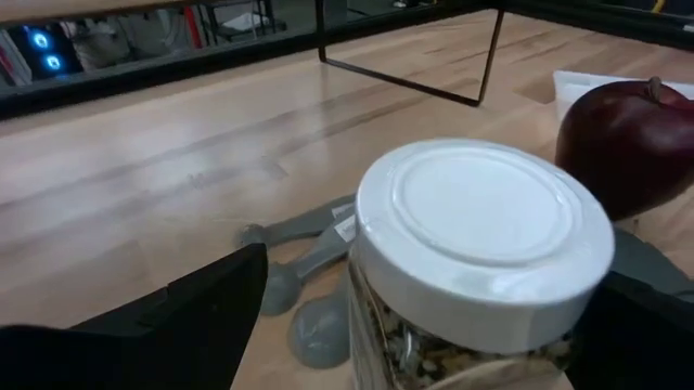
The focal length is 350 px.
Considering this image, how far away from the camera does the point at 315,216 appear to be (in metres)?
0.23

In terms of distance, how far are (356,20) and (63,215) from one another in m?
0.44

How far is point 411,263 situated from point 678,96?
0.21 metres

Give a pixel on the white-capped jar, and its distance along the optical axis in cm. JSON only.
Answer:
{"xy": [483, 249], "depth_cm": 6.5}

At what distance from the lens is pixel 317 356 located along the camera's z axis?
0.543 ft

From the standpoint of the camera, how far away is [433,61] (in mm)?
439

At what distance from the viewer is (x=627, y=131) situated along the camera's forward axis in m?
0.18

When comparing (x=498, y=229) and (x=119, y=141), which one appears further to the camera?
(x=119, y=141)

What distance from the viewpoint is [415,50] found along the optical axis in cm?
46.9

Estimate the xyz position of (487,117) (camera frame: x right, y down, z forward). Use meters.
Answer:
(0.127, -0.076, 0.325)

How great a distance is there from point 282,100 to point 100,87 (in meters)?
0.21

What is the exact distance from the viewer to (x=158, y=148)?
31.1cm

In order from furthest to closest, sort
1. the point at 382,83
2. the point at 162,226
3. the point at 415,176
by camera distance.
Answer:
the point at 382,83
the point at 162,226
the point at 415,176

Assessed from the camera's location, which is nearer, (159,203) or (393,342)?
(393,342)

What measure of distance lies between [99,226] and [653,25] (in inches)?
27.33

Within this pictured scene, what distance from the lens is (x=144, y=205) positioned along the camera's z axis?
0.845 feet

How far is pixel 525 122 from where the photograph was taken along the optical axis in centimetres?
31.5

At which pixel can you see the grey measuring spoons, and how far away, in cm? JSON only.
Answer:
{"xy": [281, 290], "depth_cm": 18.9}

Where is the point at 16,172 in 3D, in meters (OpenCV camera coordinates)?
(-0.282, -0.022, 0.294)
